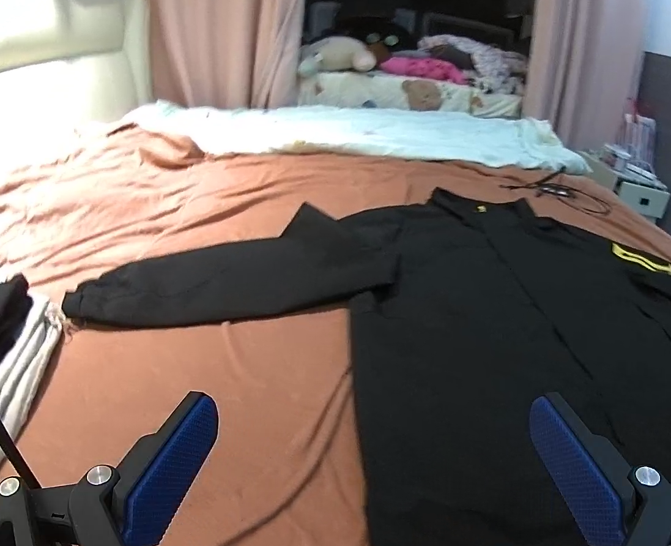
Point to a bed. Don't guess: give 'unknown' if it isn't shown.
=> x=221, y=374
